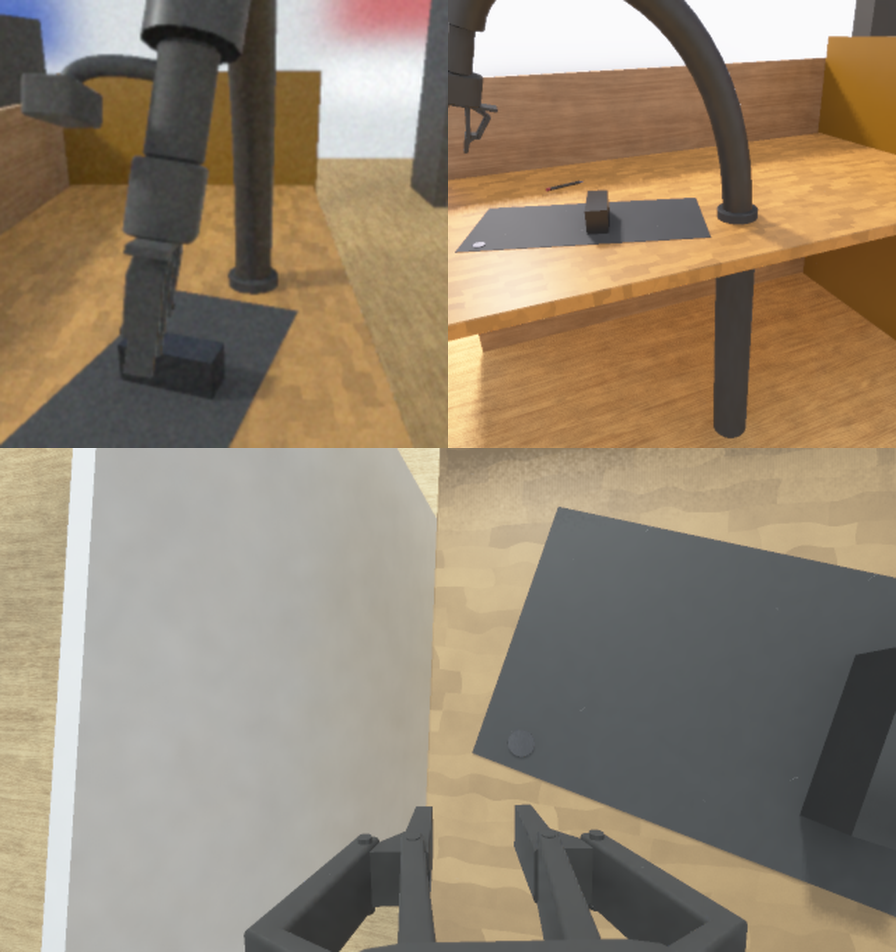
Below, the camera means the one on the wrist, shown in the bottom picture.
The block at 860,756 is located 10.9in from the end effector's fingertips.
